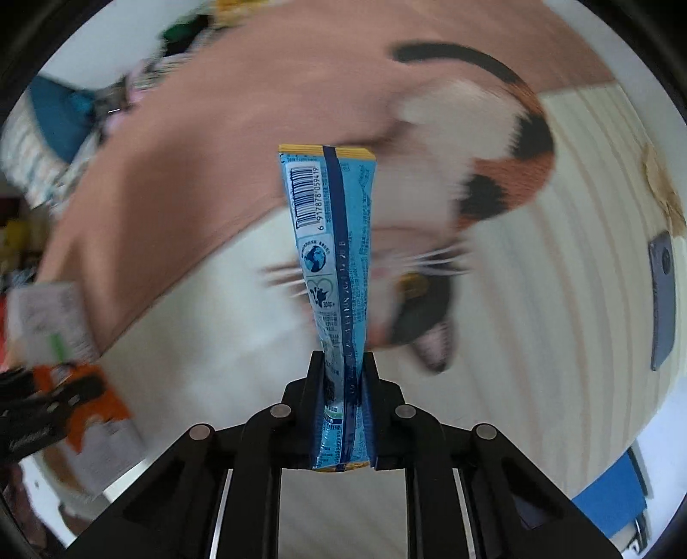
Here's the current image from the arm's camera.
(1) What's the camera-distance offset of point (x=475, y=194) beyond point (x=297, y=443), in centimetres? Round it.
Solution: The depth of point (x=475, y=194) minus the depth of point (x=297, y=443) comes out to 10 cm.
(2) Measure the straight-line distance from point (x=181, y=140) to point (x=475, y=194). Give it in centimetres. Round it.
Solution: The real-world distance between point (x=181, y=140) and point (x=475, y=194) is approximately 25 cm.
(3) Tell me: point (x=533, y=215) or point (x=121, y=324), which is nearer the camera?
Solution: Of point (x=121, y=324) and point (x=533, y=215), the one nearer the lens is point (x=533, y=215).
(4) Out of point (x=181, y=140) and point (x=191, y=418), which is closer in?
Solution: Comparing point (x=181, y=140) with point (x=191, y=418), the nearer to the camera is point (x=181, y=140).
(5) At what distance from the camera does point (x=245, y=308) appear, in centimetres? Round it.
Solution: By my estimate, point (x=245, y=308) is 18 cm from the camera.
